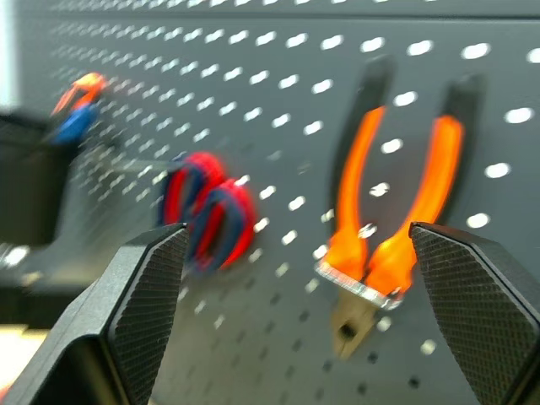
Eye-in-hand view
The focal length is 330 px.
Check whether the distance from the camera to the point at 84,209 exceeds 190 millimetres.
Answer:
yes
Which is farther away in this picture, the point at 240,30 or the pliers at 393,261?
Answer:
Of the point at 240,30 and the pliers at 393,261, the one sitting further away is the point at 240,30.
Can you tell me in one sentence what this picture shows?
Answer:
A gripper's two dark textured fingers point toward a grey pegboard where orange-handled pliers and scissors with red and blue handles hang, with a dark container off to the left.
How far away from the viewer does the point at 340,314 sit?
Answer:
Relative to the camera, the point at 340,314 sits at a depth of 171 millimetres.
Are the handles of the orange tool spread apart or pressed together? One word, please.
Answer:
Apart
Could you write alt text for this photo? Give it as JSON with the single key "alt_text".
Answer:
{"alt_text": "Hand tools with colourful handles hanging on a grey perforated board, seen between two dark gripper fingers"}
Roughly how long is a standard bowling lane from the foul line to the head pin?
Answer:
It is about 18 metres, or 60 feet, long.
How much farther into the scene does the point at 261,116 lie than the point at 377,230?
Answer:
Behind the point at 377,230, at a greater camera distance, sits the point at 261,116, by 39 millimetres.
